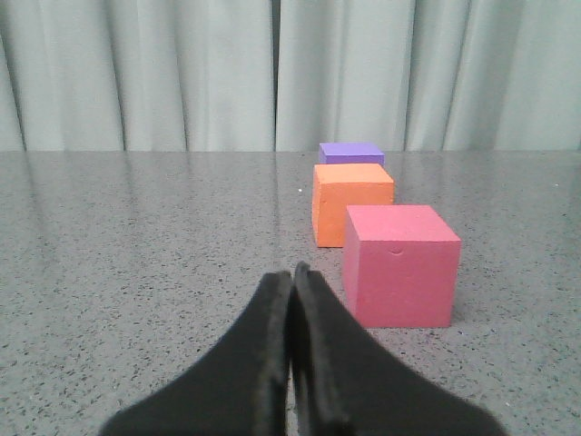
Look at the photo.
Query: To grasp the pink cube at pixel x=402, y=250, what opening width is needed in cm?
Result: Roughly 7.7 cm
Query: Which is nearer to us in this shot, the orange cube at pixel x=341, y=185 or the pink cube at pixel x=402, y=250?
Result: The pink cube
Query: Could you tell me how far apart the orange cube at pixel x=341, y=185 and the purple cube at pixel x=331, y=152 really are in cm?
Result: Roughly 11.0 cm
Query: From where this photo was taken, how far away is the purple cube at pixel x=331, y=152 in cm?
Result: Roughly 47.3 cm
